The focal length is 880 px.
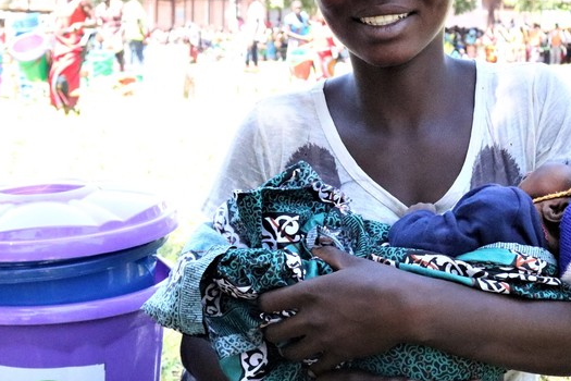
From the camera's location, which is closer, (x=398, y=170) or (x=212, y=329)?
(x=212, y=329)

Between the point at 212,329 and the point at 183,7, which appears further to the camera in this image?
the point at 183,7

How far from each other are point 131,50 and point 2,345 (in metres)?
15.7

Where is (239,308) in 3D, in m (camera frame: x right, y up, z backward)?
(-0.06, -0.17, -1.24)

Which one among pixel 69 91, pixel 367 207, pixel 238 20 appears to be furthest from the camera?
pixel 238 20

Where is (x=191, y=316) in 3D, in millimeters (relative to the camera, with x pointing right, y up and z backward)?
(-132, -178, -1250)

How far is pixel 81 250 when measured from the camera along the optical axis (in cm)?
178

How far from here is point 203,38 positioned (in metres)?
28.6

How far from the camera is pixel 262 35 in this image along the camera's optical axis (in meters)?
22.5

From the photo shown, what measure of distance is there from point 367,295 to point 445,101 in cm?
53

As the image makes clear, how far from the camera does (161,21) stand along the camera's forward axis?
39431 millimetres

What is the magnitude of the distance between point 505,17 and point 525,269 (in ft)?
138

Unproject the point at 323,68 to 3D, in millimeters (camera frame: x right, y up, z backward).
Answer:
(564, 1806, -13070)

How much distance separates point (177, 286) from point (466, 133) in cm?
60

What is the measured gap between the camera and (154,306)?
1292mm

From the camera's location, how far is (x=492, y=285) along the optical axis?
3.94ft

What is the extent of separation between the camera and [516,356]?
47.2 inches

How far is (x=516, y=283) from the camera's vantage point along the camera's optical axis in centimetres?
121

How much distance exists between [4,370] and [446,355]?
1.01 meters

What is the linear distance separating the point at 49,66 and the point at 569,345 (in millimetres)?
9660

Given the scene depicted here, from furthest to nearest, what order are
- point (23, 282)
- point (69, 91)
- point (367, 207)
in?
point (69, 91)
point (23, 282)
point (367, 207)

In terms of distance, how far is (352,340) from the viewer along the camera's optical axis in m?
1.18
